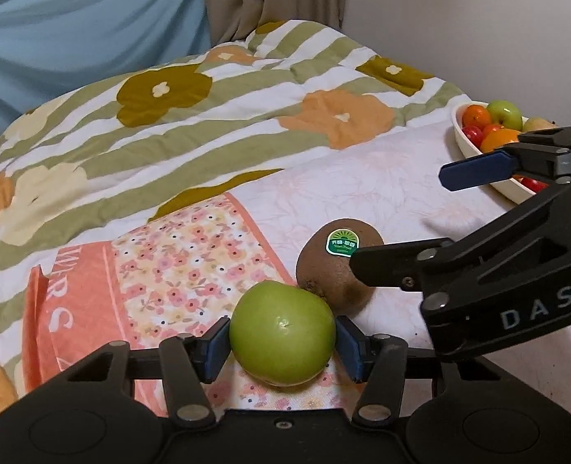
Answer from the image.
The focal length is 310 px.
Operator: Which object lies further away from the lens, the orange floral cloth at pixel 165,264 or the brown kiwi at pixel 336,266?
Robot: orange floral cloth
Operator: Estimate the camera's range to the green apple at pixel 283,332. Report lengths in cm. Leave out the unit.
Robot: 12.1
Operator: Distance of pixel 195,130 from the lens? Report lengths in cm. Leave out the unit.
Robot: 61.6
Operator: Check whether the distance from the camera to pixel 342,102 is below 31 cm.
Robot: Nope.
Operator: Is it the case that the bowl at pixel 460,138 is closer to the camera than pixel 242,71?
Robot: Yep.
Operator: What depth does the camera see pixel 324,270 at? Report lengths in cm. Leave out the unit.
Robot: 16.2
